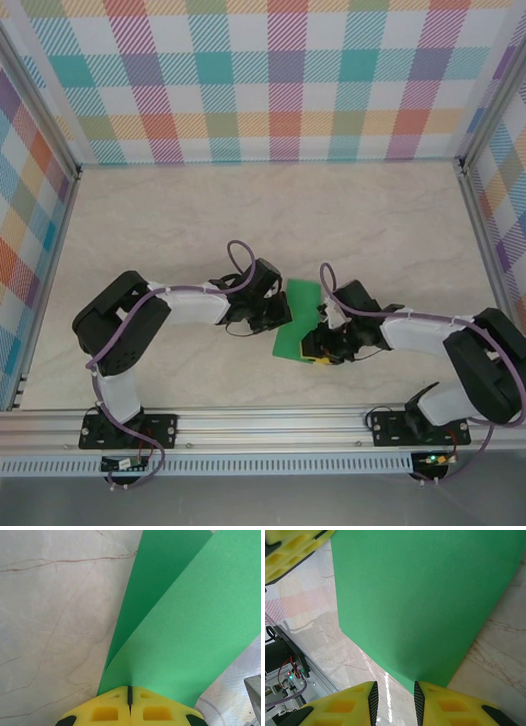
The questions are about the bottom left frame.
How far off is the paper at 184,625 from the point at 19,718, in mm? 89 mm
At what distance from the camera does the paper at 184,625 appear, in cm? 10.2 cm
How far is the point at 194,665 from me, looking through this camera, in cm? 12.5 cm
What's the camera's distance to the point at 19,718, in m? 0.062 m
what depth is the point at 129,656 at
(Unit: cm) 8.5 cm
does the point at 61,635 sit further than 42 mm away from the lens Yep
